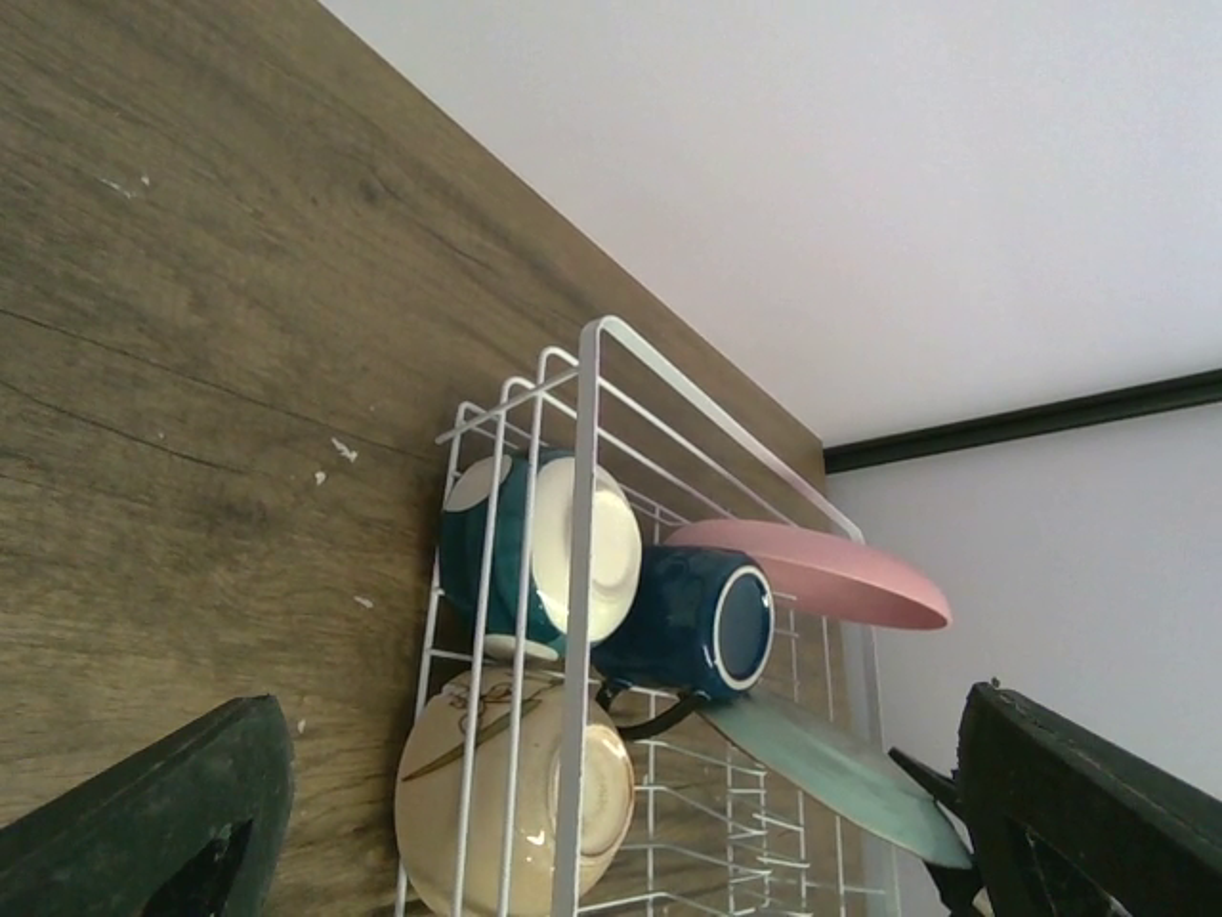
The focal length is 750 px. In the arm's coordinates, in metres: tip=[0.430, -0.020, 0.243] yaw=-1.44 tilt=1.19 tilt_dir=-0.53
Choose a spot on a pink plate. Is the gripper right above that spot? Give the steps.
Pink plate: pixel (902, 593)
Going straight down, the gripper lands: left of the picture
Error right in the picture ≈ 0.369 m
Error up in the picture ≈ 0.092 m
Picture right, in the arm's axes = (cos(yaw), sin(yaw)) = (cos(-1.44), sin(-1.44)) = (0.130, -0.991)
Picture up, in the arm's axes = (-sin(yaw), cos(yaw)) = (0.991, 0.130)
Move = error right · picture right + error up · picture up = 0.369 · (0.130, -0.991) + 0.092 · (0.991, 0.130) = (0.139, -0.354) m
Goal = tip + move = (0.430, -0.020) + (0.139, -0.354) = (0.569, -0.374) m
Length of the move = √(0.139² + (-0.354)²) = 0.380 m
Lined up (within 0.02 m)? 0.380 ≥ 0.02, so no
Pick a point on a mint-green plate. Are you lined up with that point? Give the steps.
Mint-green plate: pixel (816, 755)
Going straight down, the gripper lands: left of the picture
Error right in the picture ≈ 0.348 m
Error up in the picture ≈ 0.004 m
Picture right, in the arm's axes = (cos(yaw), sin(yaw)) = (cos(-1.44), sin(-1.44)) = (0.130, -0.991)
Picture up, in the arm's axes = (-sin(yaw), cos(yaw)) = (0.991, 0.130)
Move = error right · picture right + error up · picture up = 0.348 · (0.130, -0.991) + 0.004 · (0.991, 0.130) = (0.049, -0.344) m
Goal = tip + move = (0.430, -0.020) + (0.049, -0.344) = (0.479, -0.364) m
Length of the move = √(0.049² + (-0.344)²) = 0.347 m
Lined up (within 0.02 m)? 0.347 ≥ 0.02, so no
